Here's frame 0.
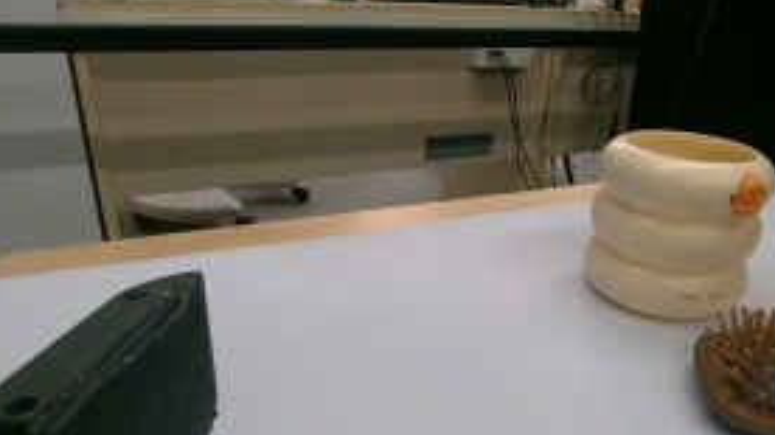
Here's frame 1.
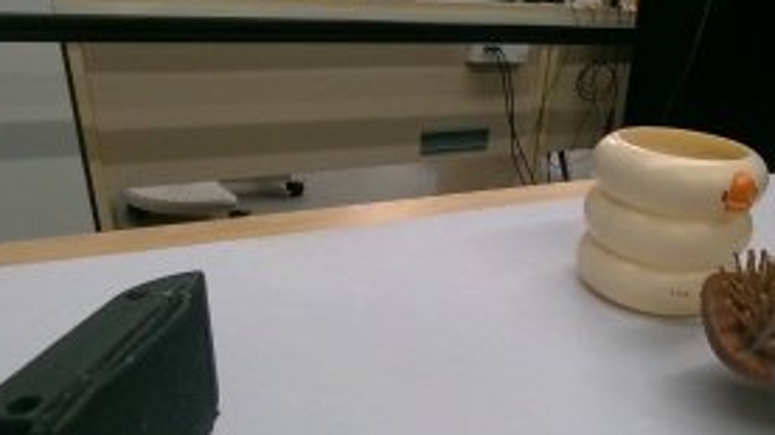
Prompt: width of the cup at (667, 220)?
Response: 9.8 cm

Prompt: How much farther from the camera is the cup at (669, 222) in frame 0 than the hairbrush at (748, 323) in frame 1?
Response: 6.7 cm

